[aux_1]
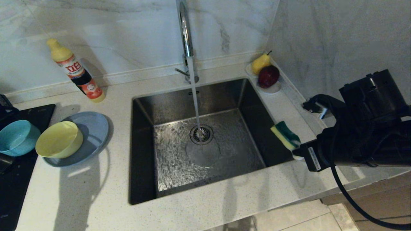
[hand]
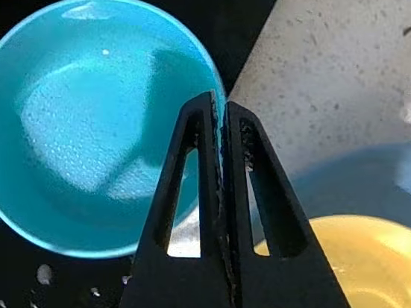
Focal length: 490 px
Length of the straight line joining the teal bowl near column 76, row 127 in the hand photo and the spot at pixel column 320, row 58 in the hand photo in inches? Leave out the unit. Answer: 5.0
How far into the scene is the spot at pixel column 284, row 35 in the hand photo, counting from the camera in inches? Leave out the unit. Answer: 9.7
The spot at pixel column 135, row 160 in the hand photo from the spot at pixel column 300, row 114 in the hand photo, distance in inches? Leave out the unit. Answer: 3.6
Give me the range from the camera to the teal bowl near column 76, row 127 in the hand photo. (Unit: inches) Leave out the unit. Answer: 7.6
